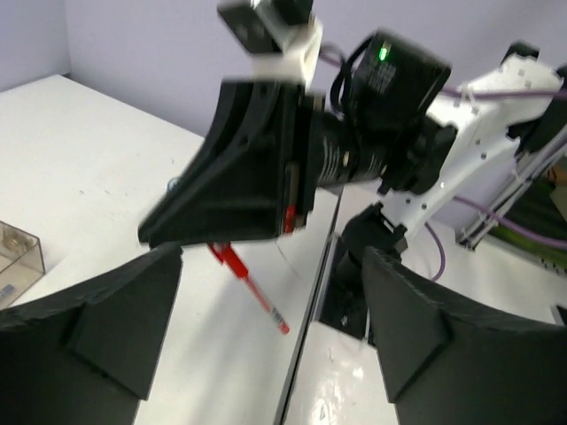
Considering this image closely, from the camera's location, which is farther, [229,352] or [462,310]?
[229,352]

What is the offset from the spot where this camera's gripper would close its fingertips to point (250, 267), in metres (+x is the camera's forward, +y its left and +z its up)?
(0.397, 0.046, -0.065)

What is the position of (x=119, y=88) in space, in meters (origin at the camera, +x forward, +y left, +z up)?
(0.805, 0.383, 0.298)

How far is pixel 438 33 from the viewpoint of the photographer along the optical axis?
0.580m

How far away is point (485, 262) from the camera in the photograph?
2.473ft

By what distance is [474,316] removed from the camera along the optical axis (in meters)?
0.074

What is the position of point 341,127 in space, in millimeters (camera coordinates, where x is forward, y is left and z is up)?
(260, -43, 66)

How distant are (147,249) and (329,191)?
433mm

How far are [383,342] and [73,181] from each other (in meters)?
0.593

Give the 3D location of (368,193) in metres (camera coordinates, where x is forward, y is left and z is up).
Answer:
(0.801, -0.194, 0.051)

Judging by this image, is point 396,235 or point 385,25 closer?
point 396,235

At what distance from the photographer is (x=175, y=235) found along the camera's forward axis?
203 mm

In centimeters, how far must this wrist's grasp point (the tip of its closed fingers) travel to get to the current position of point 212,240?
7.5

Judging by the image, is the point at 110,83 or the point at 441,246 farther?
the point at 110,83

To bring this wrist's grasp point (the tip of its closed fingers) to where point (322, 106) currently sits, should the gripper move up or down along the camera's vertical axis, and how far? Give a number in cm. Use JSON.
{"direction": "up", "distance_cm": 8.3}

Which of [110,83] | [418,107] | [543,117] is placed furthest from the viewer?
[110,83]

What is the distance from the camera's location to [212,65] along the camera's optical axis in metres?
0.717

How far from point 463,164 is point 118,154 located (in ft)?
1.902

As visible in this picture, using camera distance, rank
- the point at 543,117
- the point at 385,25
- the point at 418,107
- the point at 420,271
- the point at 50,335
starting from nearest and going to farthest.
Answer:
1. the point at 50,335
2. the point at 418,107
3. the point at 543,117
4. the point at 385,25
5. the point at 420,271

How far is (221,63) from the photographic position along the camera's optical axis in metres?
0.710

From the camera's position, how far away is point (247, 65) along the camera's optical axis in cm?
69.8

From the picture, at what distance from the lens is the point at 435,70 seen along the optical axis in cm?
24.3

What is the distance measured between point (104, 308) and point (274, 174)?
0.476 feet

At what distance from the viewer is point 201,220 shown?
8.23 inches

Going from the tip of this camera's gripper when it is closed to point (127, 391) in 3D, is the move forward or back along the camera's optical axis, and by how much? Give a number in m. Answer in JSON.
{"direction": "back", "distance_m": 0.047}

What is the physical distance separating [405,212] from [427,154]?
177 millimetres

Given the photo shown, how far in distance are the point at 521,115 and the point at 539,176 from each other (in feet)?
1.071
